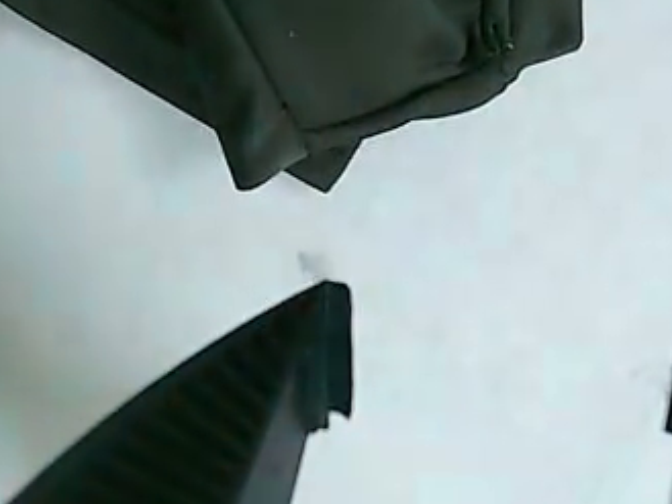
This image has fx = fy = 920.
Prompt: Determine whether the surface at 530,329 is positioned at a distance of less than 0.1 m from the camera.
Response: no

Prompt: the depth at the surface at 223,43? Roughly is fine.
Response: 0.20 m

Prompt: Please identify which of the surface at 572,243 and the surface at 297,160 is nearest the camera.
Response: the surface at 297,160

